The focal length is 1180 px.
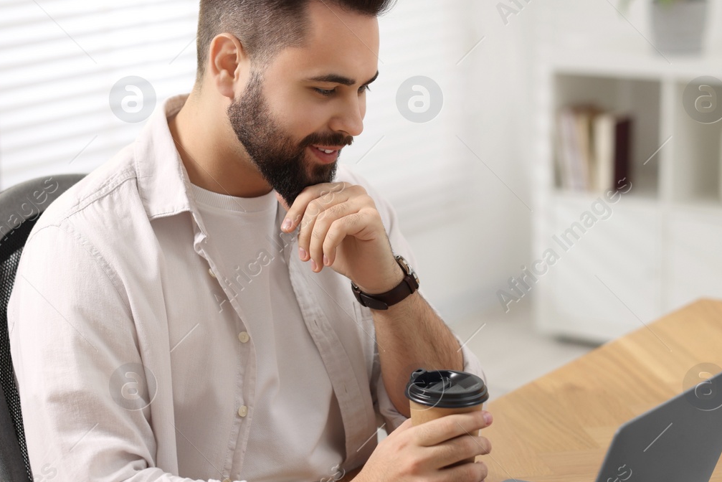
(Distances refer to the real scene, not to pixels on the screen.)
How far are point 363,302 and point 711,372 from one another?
0.56 meters

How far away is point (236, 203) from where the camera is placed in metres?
1.53

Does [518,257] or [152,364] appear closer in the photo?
[152,364]

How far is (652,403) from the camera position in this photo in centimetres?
165

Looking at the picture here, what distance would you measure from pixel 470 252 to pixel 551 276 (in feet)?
1.57

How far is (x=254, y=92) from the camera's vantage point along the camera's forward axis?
4.77 feet

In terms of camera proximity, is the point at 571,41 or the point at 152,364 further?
the point at 571,41

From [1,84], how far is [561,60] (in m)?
2.03

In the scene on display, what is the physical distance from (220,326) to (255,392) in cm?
9

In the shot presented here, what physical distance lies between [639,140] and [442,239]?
0.82 metres

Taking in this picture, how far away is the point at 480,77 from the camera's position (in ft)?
15.1

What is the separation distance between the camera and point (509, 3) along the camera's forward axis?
15.4ft

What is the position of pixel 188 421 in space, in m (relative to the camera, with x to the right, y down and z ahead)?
(-0.21, 0.22, 1.42)

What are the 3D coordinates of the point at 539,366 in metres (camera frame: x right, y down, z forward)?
(0.61, 0.43, 4.14)

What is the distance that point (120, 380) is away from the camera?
4.20 ft

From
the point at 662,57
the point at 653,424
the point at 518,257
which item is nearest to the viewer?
the point at 653,424

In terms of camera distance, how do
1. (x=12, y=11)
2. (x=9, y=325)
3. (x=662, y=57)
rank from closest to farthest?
(x=9, y=325)
(x=12, y=11)
(x=662, y=57)

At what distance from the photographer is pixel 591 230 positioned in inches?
167

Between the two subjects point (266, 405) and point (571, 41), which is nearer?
point (266, 405)

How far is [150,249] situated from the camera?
139cm

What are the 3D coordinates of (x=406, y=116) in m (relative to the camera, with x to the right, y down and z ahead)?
(0.17, -0.46, 4.37)

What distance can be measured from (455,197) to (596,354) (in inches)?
111

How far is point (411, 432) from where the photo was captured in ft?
3.87
